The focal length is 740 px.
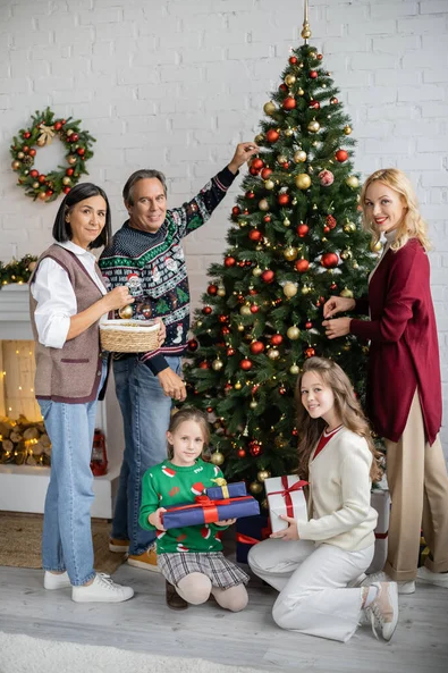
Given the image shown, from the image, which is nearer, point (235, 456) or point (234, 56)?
point (235, 456)

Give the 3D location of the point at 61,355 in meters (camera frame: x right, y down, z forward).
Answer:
(-0.63, 0.08, 2.89)

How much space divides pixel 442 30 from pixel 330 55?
0.57m

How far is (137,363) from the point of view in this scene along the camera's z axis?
3.27m

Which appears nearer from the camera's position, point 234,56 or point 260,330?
point 260,330

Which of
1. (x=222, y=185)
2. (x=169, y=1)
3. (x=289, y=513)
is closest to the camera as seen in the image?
(x=289, y=513)

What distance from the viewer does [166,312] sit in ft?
10.7

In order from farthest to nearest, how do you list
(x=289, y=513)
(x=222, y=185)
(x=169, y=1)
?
(x=169, y=1) > (x=222, y=185) > (x=289, y=513)

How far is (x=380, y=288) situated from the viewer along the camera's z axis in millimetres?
2982

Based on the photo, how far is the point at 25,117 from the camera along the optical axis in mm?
4326

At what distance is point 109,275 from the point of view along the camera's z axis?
3200 millimetres

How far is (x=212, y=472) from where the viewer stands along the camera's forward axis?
120 inches

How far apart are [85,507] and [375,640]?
123 centimetres

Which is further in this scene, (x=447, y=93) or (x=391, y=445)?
(x=447, y=93)

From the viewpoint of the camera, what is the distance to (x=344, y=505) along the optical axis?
2.78 meters

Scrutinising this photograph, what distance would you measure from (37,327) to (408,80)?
2297mm

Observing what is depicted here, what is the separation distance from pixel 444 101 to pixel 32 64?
232 cm

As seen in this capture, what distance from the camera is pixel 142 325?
2.92 metres

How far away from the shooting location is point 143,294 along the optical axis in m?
3.23

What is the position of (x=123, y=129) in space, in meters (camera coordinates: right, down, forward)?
(-0.57, -1.16, 4.17)

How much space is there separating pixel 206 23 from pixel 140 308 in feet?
5.81

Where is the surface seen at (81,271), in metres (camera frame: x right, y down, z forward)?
(-0.56, -0.25, 2.90)

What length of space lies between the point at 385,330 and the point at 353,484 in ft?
1.97
